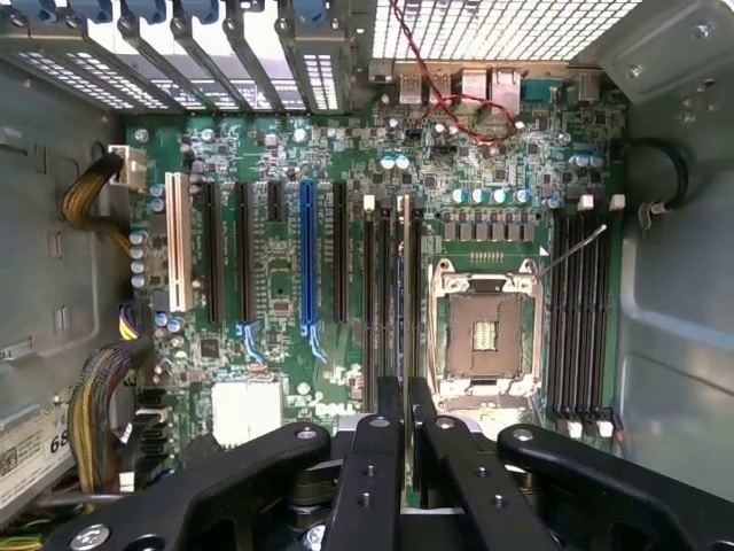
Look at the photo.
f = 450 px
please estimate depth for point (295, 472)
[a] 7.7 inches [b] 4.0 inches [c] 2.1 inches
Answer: [b]
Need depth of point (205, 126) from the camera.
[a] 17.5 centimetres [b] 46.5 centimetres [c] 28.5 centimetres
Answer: [c]
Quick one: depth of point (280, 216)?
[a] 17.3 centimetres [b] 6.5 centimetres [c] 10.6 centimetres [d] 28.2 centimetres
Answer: [d]
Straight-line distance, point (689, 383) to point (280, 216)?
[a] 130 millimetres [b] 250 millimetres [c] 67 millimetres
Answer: [b]
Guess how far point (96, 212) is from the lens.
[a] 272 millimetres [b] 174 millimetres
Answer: [a]
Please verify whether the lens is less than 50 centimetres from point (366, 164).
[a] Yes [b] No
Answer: [a]
